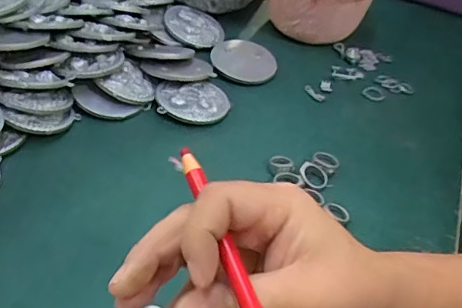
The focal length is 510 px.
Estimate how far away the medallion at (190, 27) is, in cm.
60.8
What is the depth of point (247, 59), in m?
0.575
